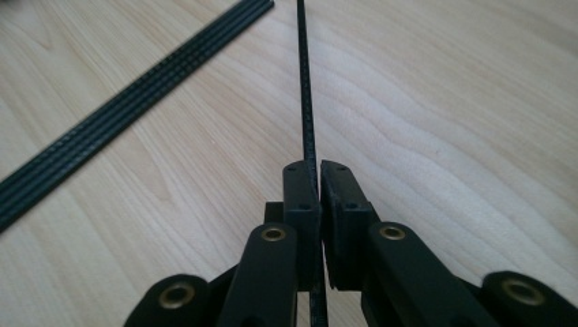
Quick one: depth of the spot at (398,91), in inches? 6.5 inches
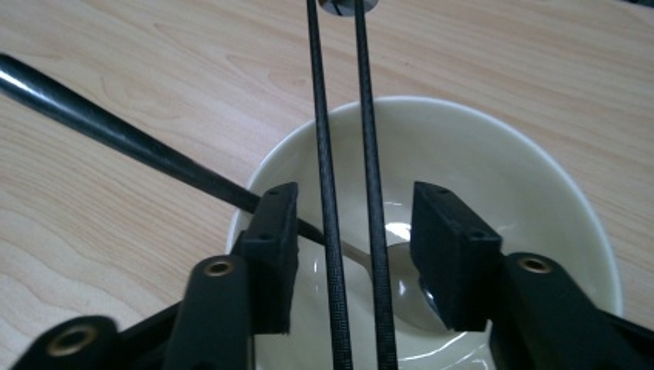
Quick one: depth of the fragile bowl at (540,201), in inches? 4.8 inches
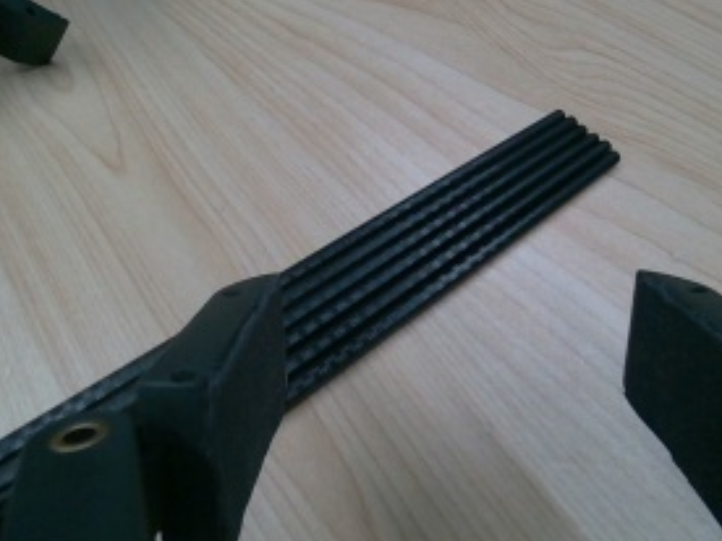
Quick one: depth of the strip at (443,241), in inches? 6.2 inches
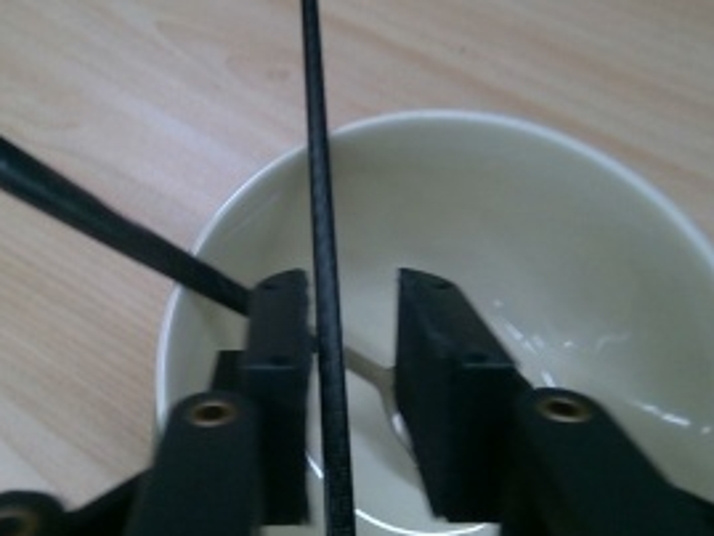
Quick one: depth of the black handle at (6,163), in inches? 3.8 inches
